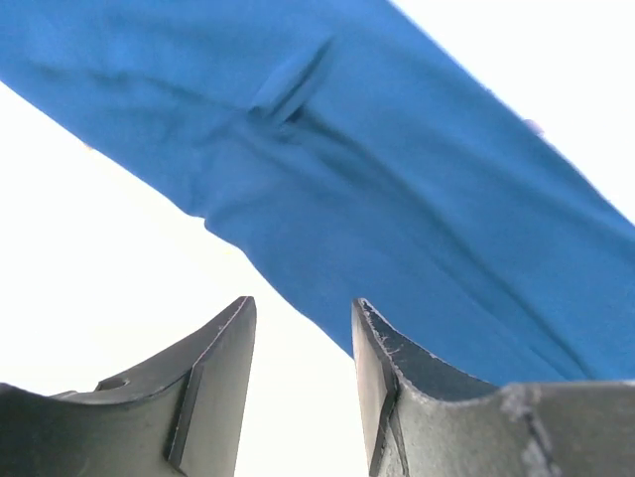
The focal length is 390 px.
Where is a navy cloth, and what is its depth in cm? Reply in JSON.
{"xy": [331, 144], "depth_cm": 27.4}
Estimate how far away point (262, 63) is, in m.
0.269
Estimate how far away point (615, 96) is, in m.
0.308
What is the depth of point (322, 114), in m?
0.277
